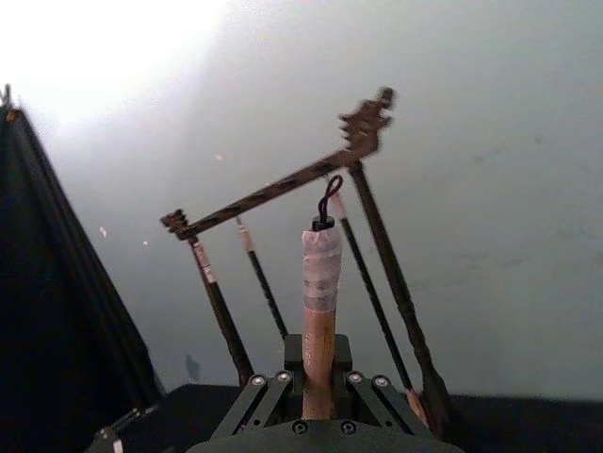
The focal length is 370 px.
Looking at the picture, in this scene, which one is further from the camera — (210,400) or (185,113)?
(210,400)

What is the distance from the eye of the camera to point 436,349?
500 millimetres

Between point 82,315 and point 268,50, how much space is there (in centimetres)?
88.1

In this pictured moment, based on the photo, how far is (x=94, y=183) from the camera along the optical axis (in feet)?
3.07

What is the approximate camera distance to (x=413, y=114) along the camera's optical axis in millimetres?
428

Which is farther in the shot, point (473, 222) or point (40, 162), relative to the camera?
point (40, 162)

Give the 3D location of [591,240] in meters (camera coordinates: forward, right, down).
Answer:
(0.363, 0.289, 0.013)

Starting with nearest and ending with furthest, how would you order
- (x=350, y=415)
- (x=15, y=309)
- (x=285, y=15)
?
(x=350, y=415), (x=285, y=15), (x=15, y=309)

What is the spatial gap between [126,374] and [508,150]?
105.0 cm

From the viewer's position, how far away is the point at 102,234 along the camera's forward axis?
100.1 centimetres

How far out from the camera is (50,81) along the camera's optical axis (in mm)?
913

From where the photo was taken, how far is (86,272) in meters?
1.02

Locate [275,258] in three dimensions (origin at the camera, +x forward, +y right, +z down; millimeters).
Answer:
(632, -40, 53)

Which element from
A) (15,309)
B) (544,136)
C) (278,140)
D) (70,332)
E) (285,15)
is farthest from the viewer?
(70,332)

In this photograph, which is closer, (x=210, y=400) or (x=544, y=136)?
(x=544, y=136)

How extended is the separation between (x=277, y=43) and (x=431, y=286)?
1.268 feet

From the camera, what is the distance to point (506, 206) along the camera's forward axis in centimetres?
39.9

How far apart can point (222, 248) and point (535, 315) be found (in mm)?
509

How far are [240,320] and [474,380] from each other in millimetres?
435

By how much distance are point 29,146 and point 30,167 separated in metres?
0.06

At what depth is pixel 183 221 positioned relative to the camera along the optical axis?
0.47 m

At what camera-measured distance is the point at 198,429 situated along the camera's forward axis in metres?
0.69

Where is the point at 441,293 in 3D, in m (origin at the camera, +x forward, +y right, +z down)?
(0.473, 0.182, 0.086)
